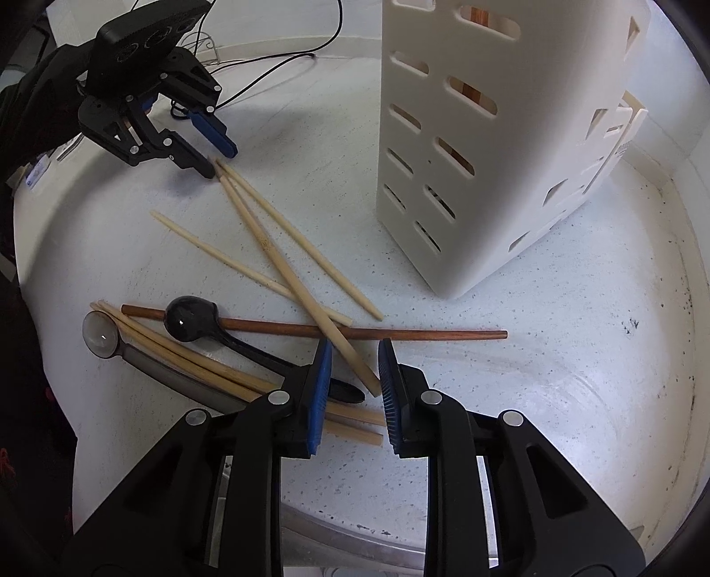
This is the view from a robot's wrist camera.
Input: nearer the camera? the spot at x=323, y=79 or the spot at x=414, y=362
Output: The closer one is the spot at x=414, y=362.
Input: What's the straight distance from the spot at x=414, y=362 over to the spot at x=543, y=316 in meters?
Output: Straight line: 0.088 meters.
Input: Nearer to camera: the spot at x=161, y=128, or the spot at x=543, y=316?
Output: The spot at x=543, y=316, I think.
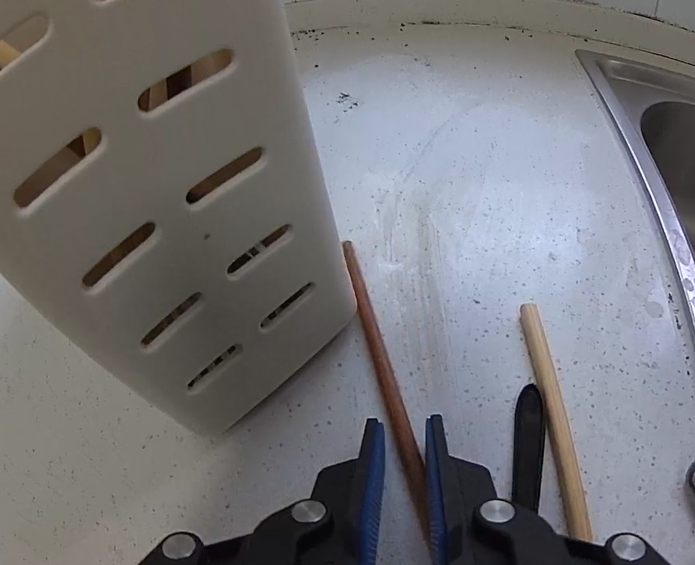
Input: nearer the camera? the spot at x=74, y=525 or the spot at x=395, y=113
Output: The closer one is the spot at x=74, y=525.
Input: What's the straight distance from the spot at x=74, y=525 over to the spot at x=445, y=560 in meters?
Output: Straight line: 0.150 meters.
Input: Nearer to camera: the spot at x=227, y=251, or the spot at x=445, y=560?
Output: The spot at x=445, y=560, I think.
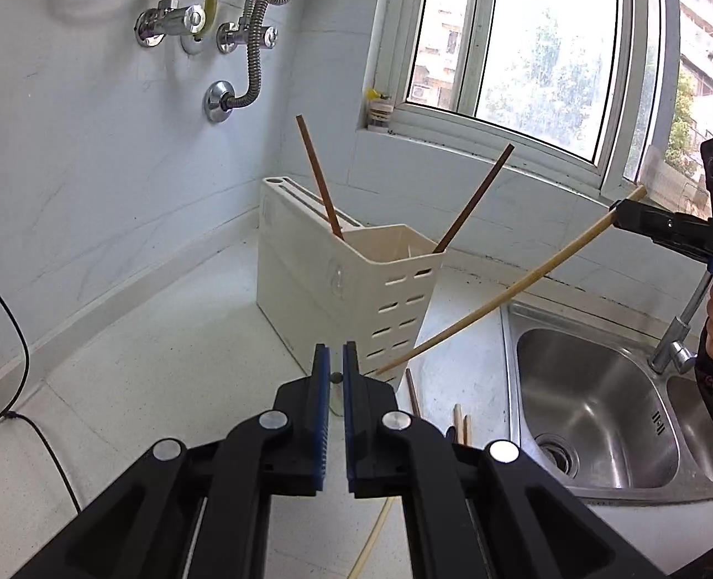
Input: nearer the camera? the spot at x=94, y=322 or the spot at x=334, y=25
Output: The closer one is the spot at x=94, y=322.
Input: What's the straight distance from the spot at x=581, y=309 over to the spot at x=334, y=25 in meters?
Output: Straight line: 0.738 meters.
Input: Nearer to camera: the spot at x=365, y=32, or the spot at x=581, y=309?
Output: The spot at x=365, y=32, I think.
